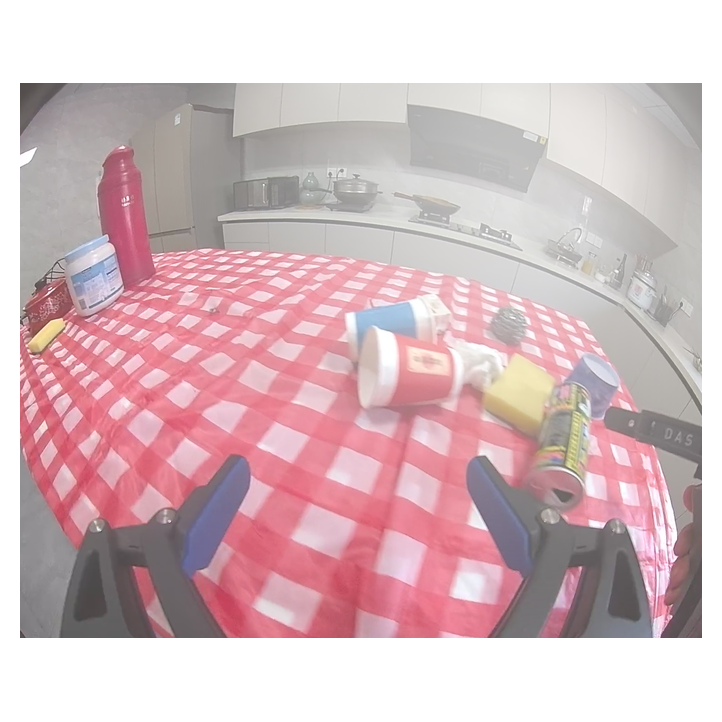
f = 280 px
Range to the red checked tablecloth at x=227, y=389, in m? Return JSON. {"value_m": 0.245}
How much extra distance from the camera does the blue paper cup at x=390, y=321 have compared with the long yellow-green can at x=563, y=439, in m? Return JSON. {"value_m": 0.094}
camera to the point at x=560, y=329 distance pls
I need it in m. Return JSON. {"value_m": 0.435}
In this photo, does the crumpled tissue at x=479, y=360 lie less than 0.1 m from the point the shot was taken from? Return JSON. {"value": false}
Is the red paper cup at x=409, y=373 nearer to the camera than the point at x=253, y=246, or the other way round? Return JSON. {"value": "red paper cup at x=409, y=373"}
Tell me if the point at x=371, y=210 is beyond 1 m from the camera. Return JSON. {"value": true}
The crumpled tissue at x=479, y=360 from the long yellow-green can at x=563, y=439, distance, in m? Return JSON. {"value_m": 0.114}
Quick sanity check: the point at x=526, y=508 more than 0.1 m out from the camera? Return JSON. {"value": false}
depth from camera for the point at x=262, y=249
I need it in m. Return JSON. {"value_m": 1.771}
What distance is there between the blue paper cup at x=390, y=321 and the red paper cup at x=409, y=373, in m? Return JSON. {"value_m": 0.069}
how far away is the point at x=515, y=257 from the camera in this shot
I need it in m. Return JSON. {"value_m": 1.356}
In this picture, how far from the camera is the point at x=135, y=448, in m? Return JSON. {"value_m": 0.174}
